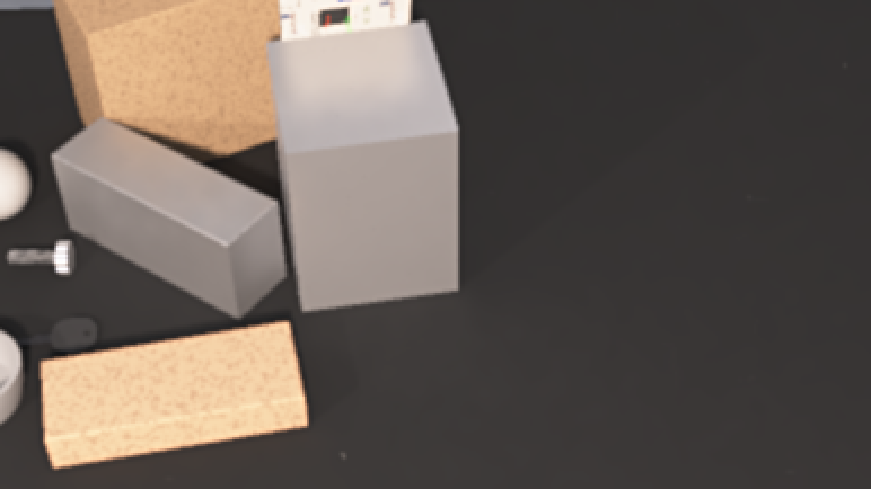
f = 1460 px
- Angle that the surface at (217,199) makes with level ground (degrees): 0
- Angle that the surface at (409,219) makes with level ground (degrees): 90
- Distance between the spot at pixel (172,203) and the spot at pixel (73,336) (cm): 9.5
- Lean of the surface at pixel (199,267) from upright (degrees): 0
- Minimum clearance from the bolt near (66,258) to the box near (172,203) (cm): 1.6
